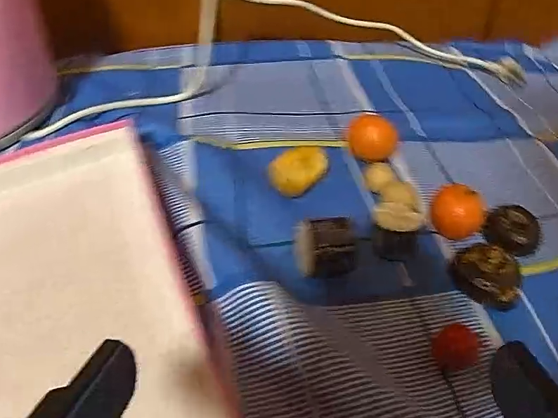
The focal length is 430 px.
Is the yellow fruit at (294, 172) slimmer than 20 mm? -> no
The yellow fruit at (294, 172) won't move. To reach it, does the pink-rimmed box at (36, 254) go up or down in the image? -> up
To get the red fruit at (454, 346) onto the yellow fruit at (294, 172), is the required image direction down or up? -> up
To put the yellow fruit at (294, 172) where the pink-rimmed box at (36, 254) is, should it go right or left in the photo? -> left
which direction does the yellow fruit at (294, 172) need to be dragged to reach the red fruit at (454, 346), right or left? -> right
